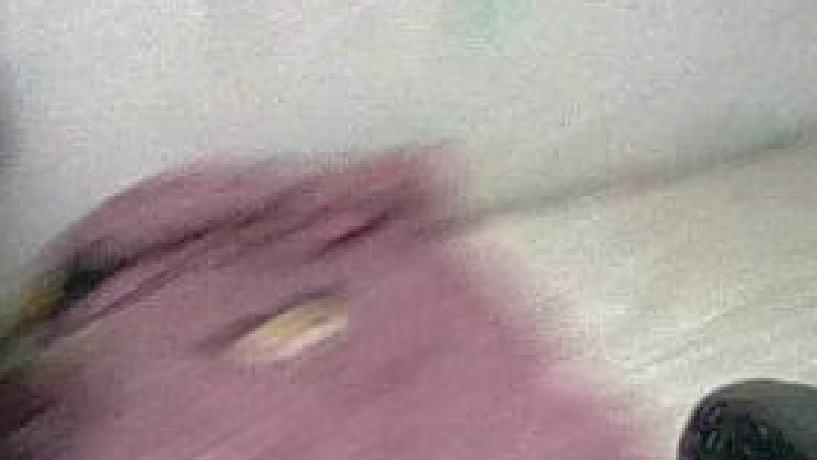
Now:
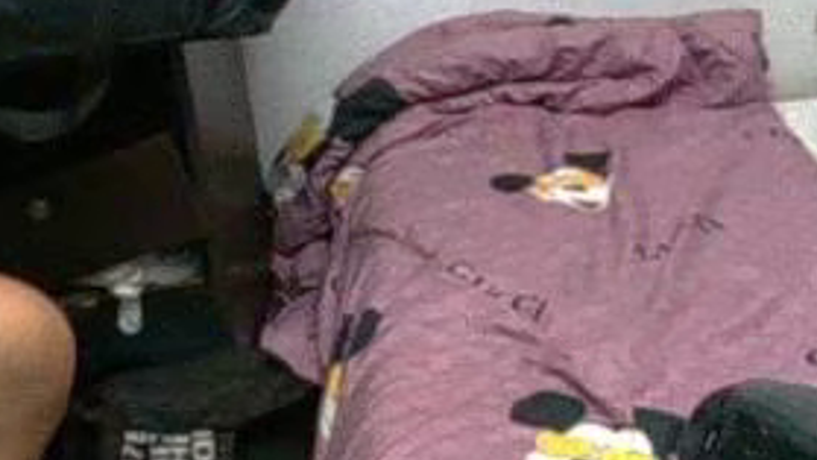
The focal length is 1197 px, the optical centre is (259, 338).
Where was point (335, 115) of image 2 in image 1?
[58, 273]
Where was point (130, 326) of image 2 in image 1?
out of view
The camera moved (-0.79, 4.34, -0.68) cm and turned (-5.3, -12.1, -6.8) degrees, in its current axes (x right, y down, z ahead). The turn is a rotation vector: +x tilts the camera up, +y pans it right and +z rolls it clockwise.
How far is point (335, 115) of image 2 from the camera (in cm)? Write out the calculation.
In image 1: (58, 273)
Lens distortion: small
Without the rotation = (58, 273) rotated by (5.3, 12.1, 6.8) degrees = (327, 154)
Parallax in y = 154 - 115 = 39 px
Pixels from centre = 154 - 338 = -184 px
Depth = (focal length * move down - pixels from centre * move ahead) / parallax = (1197 * 4.34 - (-184) * (-0.68)) / 39 = (5194.98 - 125.12) / 39 = 5069.86 / 39 = 130.0 cm
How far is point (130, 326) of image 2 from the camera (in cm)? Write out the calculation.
In image 1: out of view, so can't triangulate
Depth by eye ≈ 112.4 cm
